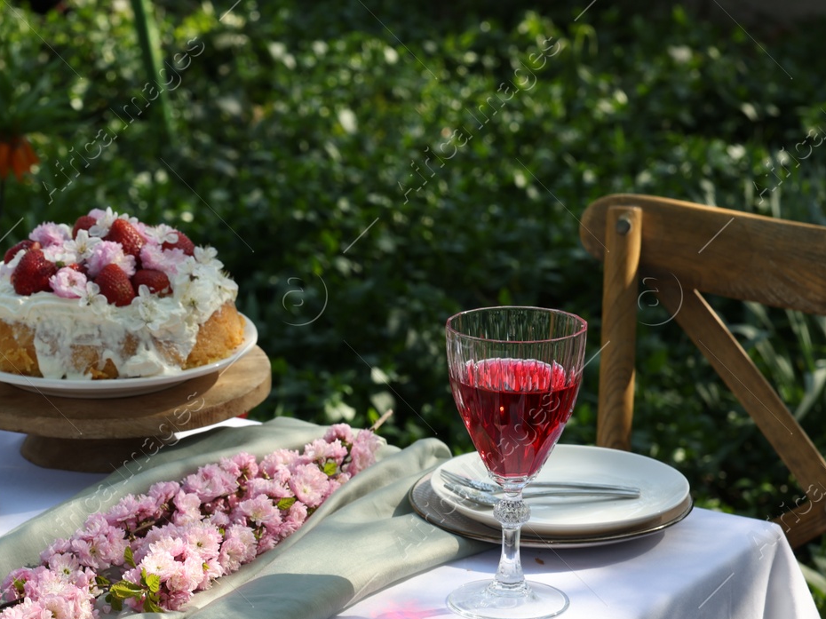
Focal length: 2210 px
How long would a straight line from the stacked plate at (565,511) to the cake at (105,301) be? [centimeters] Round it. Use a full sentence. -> As the crow flies, the stacked plate at (565,511) to the cake at (105,301) is 36 centimeters.
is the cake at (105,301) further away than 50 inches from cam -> yep
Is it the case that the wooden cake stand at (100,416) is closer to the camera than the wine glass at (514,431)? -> nope
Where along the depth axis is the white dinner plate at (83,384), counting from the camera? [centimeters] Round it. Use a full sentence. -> The depth of the white dinner plate at (83,384) is 162 centimeters.
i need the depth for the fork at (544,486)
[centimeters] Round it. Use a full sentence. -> Seen from the camera, the fork at (544,486) lies at a depth of 154 centimeters.
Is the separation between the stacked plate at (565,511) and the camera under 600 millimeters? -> nope
